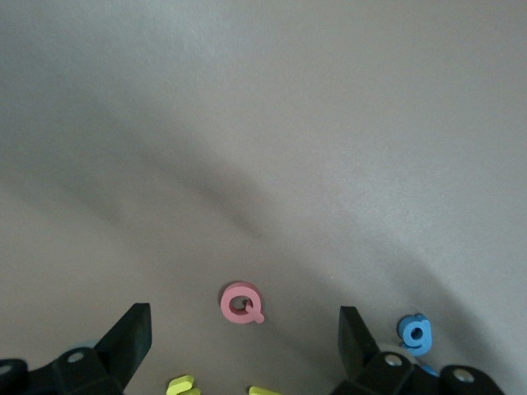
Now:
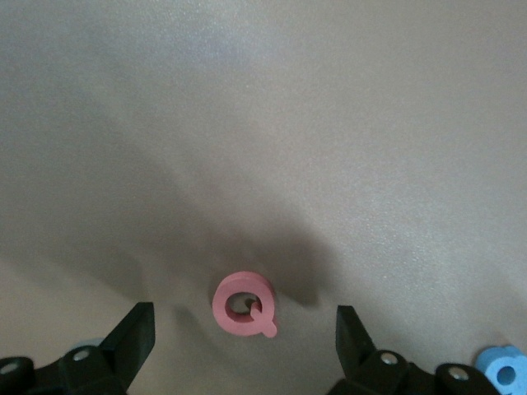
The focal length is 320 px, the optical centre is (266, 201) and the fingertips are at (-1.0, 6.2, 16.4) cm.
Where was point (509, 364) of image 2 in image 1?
[417, 326]
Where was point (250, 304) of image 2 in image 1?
[245, 302]
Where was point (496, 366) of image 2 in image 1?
[410, 328]
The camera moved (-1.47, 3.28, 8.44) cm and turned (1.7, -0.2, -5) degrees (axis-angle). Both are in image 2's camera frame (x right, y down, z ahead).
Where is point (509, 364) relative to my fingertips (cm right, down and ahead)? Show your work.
In image 1: (417, 326)
Lens distortion: small
With the camera's turn undone = (417, 326) rotated by (-1.7, 0.2, 5) degrees = (408, 350)
Disparity in x = 408 - 509 = -101 px
Pixels from centre = 408 - 266 = 142 px
Depth = (focal length * move right - pixels from centre * move ahead) / disparity = (320 * (-1.47) - 142 * 8.44) / (-101) = (-470.4 - 1198.48) / (-101) = -1668.88 / (-101) = 16.5 cm
Right of the camera = (x - centre x) * depth / focal length = (509 - 266) * 16.5 / 320 = 12.5 cm
Down from the camera = (y - centre y) * depth / focal length = (364 - 201) * 16.5 / 320 = 8.4 cm
From the fingertips = (right, down, depth) - fingertips = (12.5, 8.4, 16.5) - (-1.0, 6.2, 16.4) = (13.5, 2.2, 0.1) cm
Would the fingertips close on that exact spot? no
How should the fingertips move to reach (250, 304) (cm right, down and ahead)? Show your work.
In image 1: (245, 302)
Lens distortion: small
With the camera's turn undone = (245, 302) rotated by (-1.7, 0.2, 5) degrees = (237, 310)
Disparity in x = 237 - 250 = -13 px
Pixels from centre = 237 - 266 = -29 px
Depth = (focal length * move right - pixels from centre * move ahead) / disparity = (320 * (-1.47) - (-29) * 8.44) / (-13) = (-470.4 - (-244.76)) / (-13) = -225.64 / (-13) = 17.4 cm
Right of the camera = (x - centre x) * depth / focal length = (250 - 266) * 17.4 / 320 = -0.9 cm
Down from the camera = (y - centre y) * depth / focal length = (304 - 201) * 17.4 / 320 = 5.6 cm
From the fingertips = (right, down, depth) - fingertips = (-0.9, 5.6, 17.4) - (-1.0, 6.2, 16.4) = (0.1, -0.6, 1.0) cm
Would the fingertips close on that exact spot? maybe
